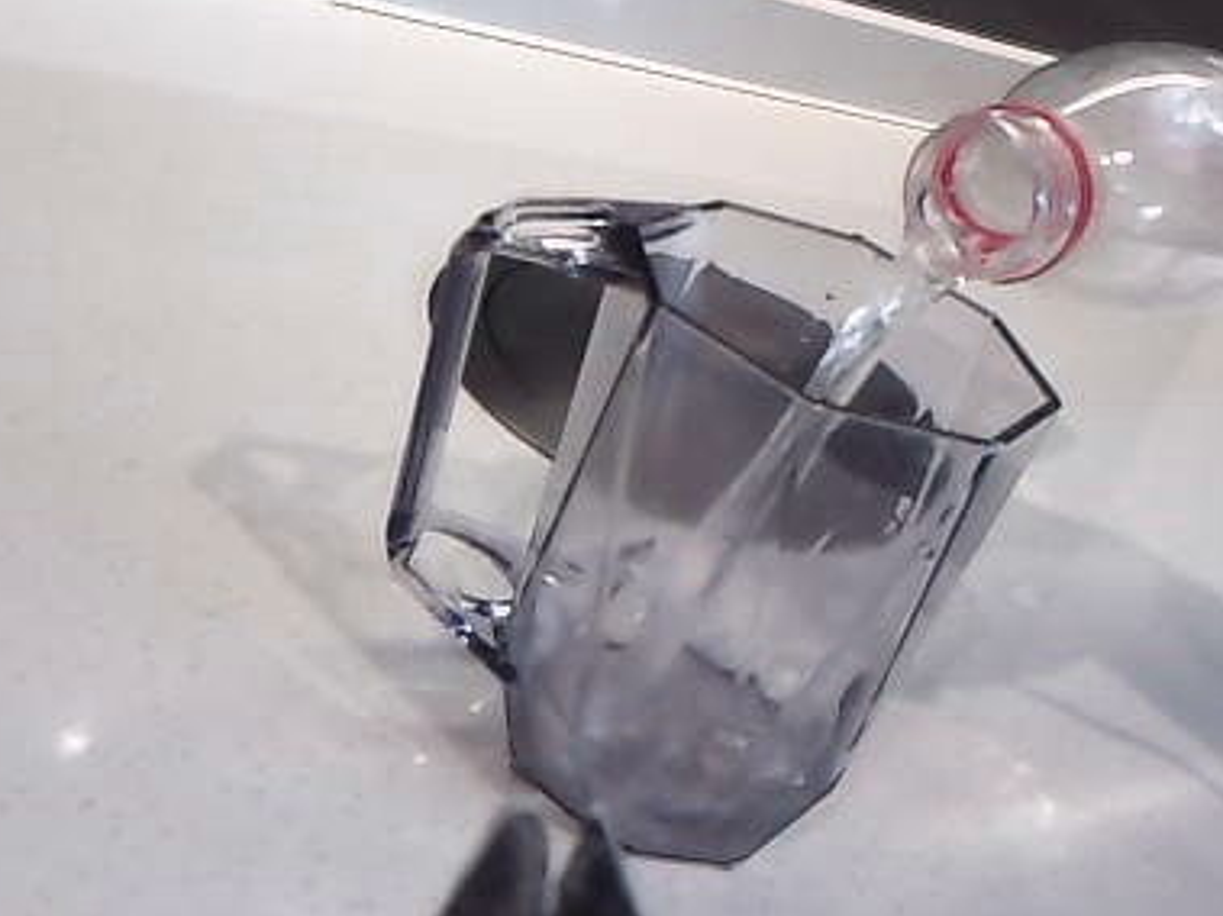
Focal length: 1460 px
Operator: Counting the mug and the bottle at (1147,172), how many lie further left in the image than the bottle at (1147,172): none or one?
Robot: One
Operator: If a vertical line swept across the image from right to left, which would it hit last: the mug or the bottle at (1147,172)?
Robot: The mug
